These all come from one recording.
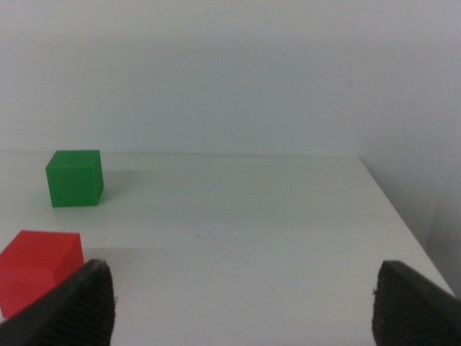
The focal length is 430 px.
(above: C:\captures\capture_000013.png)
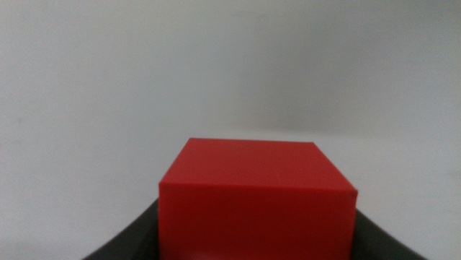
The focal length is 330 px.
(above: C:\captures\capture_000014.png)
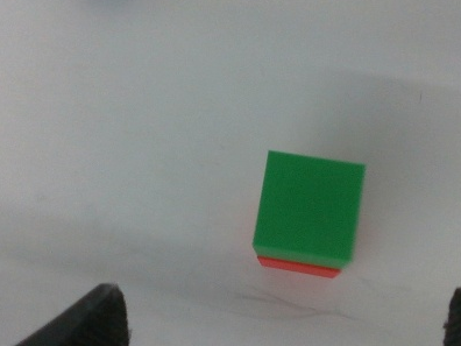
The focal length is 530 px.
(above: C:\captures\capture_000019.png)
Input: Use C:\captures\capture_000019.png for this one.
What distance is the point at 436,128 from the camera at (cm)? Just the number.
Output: 37.4
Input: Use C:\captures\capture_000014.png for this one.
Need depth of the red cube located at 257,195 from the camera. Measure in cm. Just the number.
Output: 8.8
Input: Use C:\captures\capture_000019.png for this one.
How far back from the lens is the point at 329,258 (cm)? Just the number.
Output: 25.8
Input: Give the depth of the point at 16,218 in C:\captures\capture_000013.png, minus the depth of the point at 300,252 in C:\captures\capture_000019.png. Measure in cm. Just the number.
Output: 21.4
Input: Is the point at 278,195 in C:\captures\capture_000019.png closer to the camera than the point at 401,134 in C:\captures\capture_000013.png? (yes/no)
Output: Yes.
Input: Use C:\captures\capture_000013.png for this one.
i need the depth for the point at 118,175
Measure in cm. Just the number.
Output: 57.6
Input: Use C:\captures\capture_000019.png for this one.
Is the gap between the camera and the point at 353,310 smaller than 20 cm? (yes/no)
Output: No.
